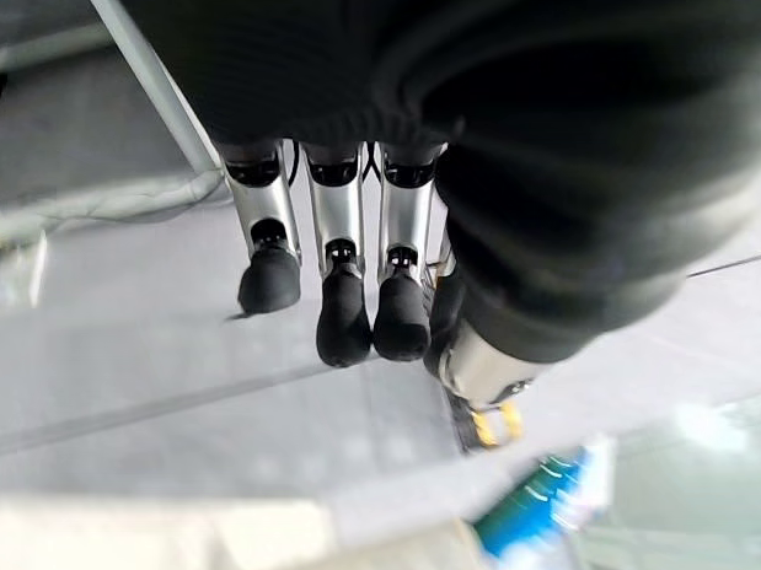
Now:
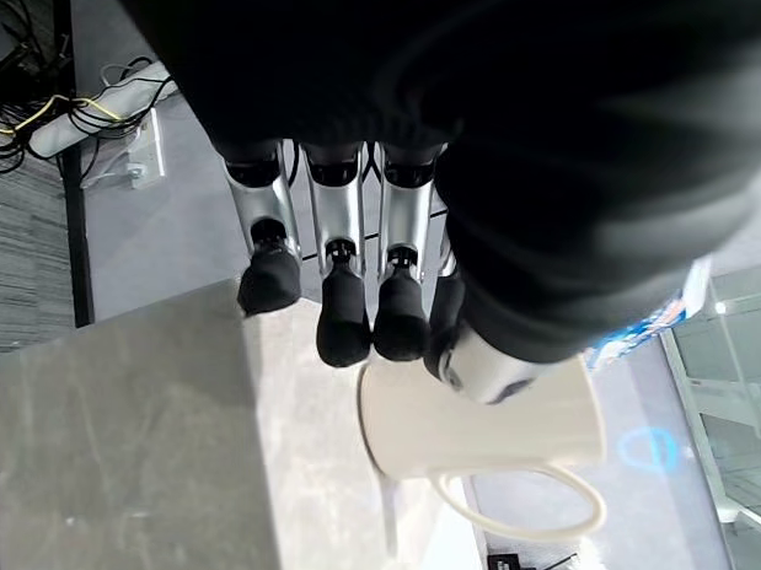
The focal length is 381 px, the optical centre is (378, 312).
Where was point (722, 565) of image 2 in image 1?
out of view
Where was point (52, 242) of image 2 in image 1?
out of view
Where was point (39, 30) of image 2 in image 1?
out of view
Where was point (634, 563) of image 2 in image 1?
out of view
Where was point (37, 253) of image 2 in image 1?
out of view
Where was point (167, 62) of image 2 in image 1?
on the gripper
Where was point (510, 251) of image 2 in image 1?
on the gripper
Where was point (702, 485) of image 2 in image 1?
out of view
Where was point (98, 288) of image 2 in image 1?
out of view
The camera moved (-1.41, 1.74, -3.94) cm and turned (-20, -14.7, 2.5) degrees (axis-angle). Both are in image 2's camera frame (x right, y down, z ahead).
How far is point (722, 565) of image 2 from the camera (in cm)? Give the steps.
Same point in image 1: out of view, so can't triangulate
Estimated depth ≈ 51.2 cm
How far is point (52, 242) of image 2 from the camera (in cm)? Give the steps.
Same point in image 1: out of view, so can't triangulate
Estimated depth ≈ 77.2 cm
